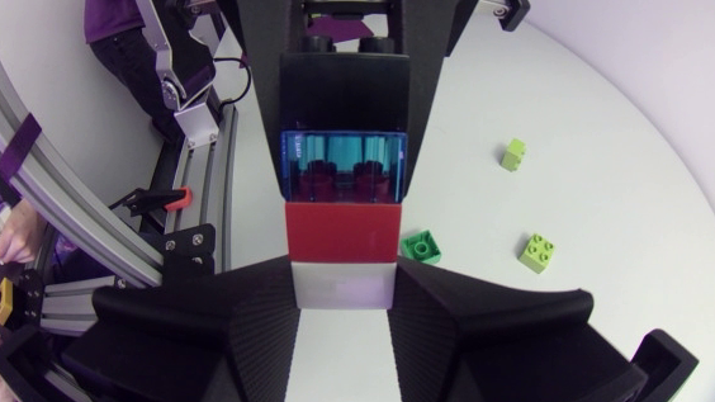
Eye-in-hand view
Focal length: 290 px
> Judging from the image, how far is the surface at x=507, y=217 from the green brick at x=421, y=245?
approx 119 millimeters
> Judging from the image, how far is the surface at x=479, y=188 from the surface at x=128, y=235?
approx 372 millimeters
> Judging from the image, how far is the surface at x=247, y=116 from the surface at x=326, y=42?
approx 472 millimeters
